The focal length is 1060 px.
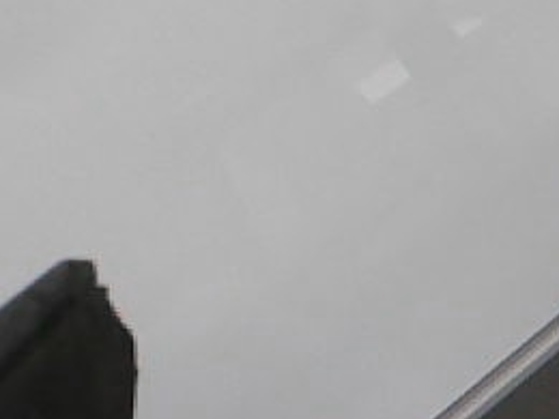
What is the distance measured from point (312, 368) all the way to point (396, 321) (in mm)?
37

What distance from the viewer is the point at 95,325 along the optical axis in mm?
109

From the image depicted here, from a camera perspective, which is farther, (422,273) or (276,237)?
(422,273)

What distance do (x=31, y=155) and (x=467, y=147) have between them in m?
0.157

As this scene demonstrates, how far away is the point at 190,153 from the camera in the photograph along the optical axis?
0.340 meters

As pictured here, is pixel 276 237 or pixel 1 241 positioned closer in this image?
pixel 1 241

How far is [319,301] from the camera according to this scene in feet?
1.291

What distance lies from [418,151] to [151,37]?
111 mm

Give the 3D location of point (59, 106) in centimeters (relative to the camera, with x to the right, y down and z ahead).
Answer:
(-6.4, -3.1, 31.7)

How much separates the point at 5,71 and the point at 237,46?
6.9 cm

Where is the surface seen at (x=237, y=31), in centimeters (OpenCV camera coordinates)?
(-1.3, -5.5, 32.6)

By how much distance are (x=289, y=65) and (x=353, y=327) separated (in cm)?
11.7

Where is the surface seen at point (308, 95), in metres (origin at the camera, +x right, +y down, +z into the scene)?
(0.009, -0.037, 0.347)

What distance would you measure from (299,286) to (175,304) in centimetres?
4.7

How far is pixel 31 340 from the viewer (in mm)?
96

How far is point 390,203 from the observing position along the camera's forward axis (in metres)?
0.384

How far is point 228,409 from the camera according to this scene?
1.310 ft

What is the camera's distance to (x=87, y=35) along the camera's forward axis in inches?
12.18

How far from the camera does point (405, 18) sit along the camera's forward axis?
347 mm

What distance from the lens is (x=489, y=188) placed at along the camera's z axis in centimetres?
40.3

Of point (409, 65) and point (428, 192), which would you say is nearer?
point (409, 65)

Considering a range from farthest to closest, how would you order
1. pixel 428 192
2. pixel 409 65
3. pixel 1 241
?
1. pixel 428 192
2. pixel 409 65
3. pixel 1 241

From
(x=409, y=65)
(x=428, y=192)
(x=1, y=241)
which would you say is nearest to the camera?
(x=1, y=241)
